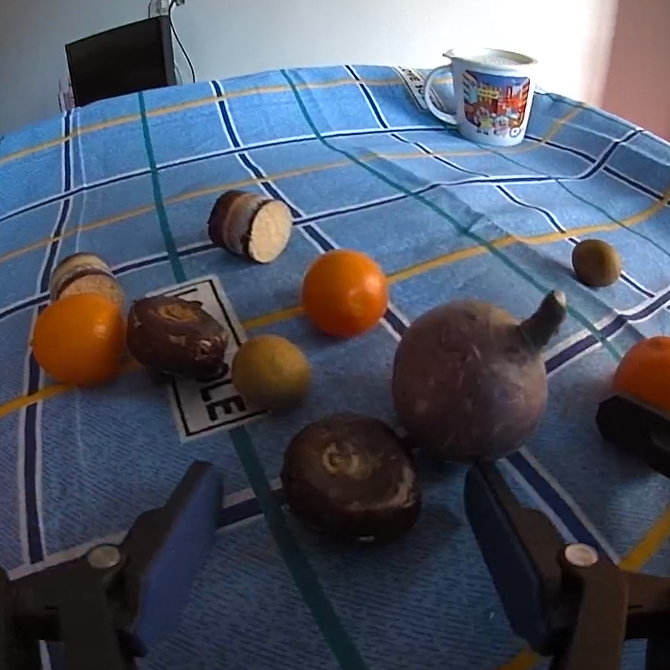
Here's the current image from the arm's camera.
required jaw opening for the small tan fruit near [270, 371] (m): 0.026
point-to-point distance the small tan fruit near [270, 371]–the stem near [542, 321] (m): 0.083
the dark brown round fruit near [351, 477]_width (m): 0.036
d(the dark brown round fruit near [351, 477], the printed mug near [489, 97]) (m): 0.408
